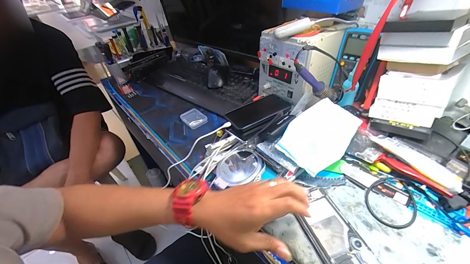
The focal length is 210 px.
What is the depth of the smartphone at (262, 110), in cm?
52.1
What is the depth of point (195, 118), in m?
0.584
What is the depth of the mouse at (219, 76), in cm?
68.8
